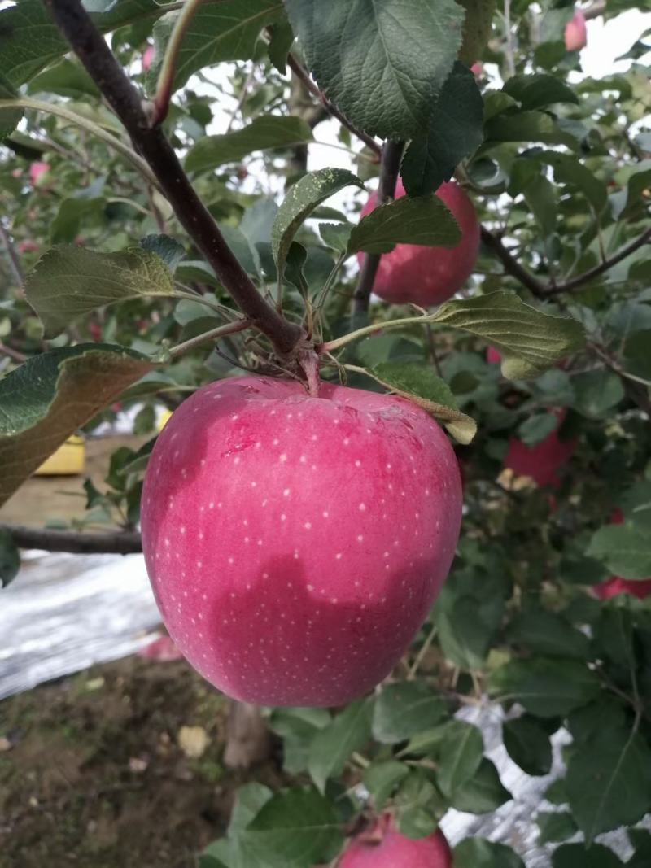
Tell me how far into the scene the green leaf near (x=515, y=331) sits, measured from the camera. Use centimetres. Answer in JSON.
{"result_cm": 29.9}
Quick sanity check: pixel (x=421, y=54) more than 30 cm out from the camera? Answer in JSON.
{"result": false}
Length of the straight line joining pixel (x=421, y=54) and the green leaf near (x=515, y=331)? Use centimetres. Answer in JSON.
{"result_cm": 8.9}
